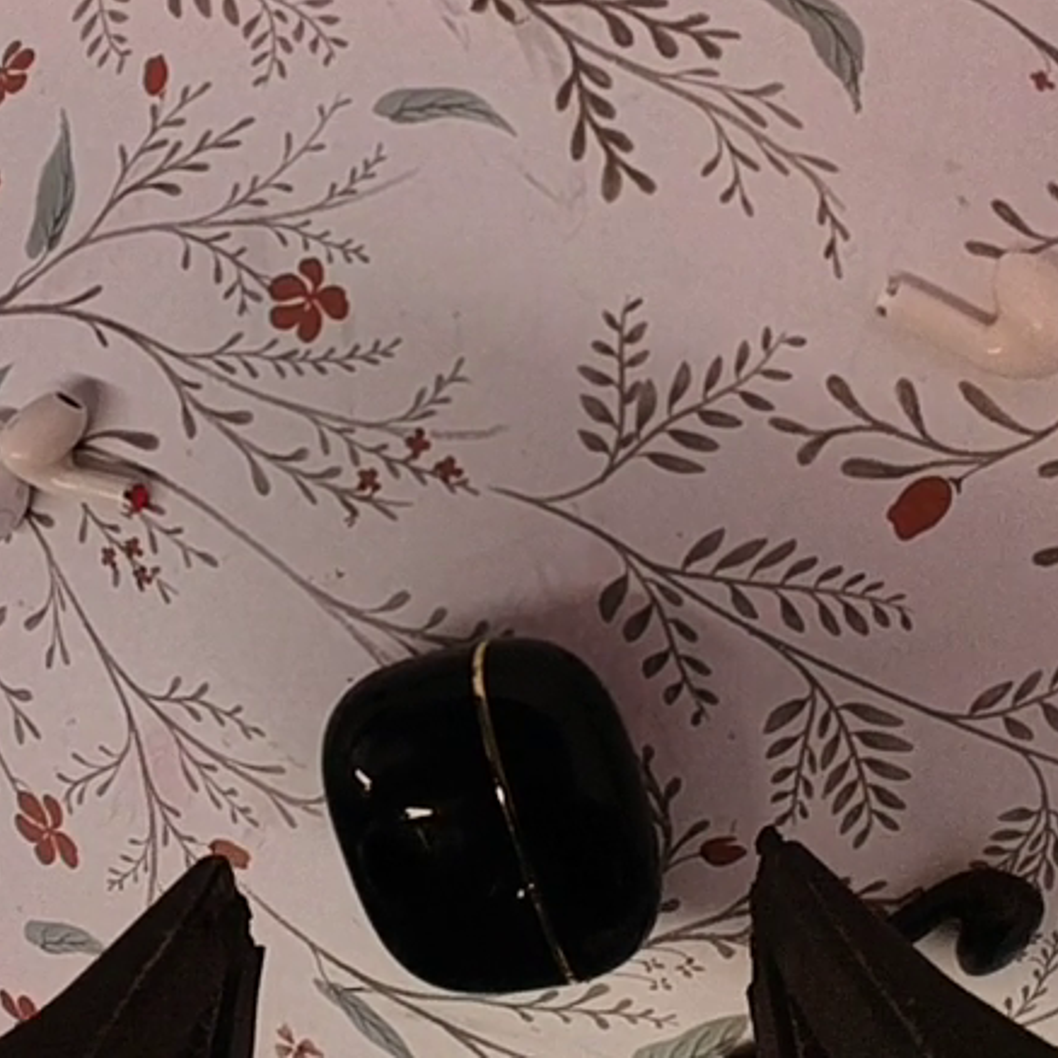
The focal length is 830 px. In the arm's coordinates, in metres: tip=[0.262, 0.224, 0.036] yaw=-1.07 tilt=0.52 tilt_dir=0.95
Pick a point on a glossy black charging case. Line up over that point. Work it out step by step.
Glossy black charging case: at (481, 769)
Spot straight below the gripper: (504, 885)
Gap right in the image ≈ -0.003 m
Gap up in the image ≈ 0.016 m
Image right, in the arm's axes = (cos(yaw), sin(yaw)) = (cos(-1.07), sin(-1.07)) = (0.480, -0.877)
Image up, in the arm's axes = (-sin(yaw), cos(yaw)) = (0.877, 0.480)
Move = gap right × image right + gap up × image up = -0.003 × (0.480, -0.877) + 0.016 × (0.877, 0.480) = (0.013, 0.010) m
Target = tip + move = (0.262, 0.224) + (0.013, 0.010) = (0.275, 0.234) m
Distance to move = √(0.013² + 0.010²) = 0.016 m
Lined up before the move (within 0.02 m)? 0.016 < 0.02, so yes
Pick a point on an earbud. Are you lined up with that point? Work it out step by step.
Earbud: at (1035, 332)
Spot straight below the gripper: (504, 885)
Gap right in the image ≈ 0.073 m
Gap up in the image ≈ 0.071 m
Image right, in the arm's axes = (cos(yaw), sin(yaw)) = (cos(-1.07), sin(-1.07)) = (0.480, -0.877)
Image up, in the arm's axes = (-sin(yaw), cos(yaw)) = (0.877, 0.480)
Move = gap right × image right + gap up × image up = 0.073 × (0.480, -0.877) + 0.071 × (0.877, 0.480) = (0.097, -0.030) m
Target = tip + move = (0.262, 0.224) + (0.097, -0.030) = (0.359, 0.194) m
Distance to move = √(0.097² + (-0.030)²) = 0.102 m
Lined up (within 0.02 m)? 0.102 ≥ 0.02, so no
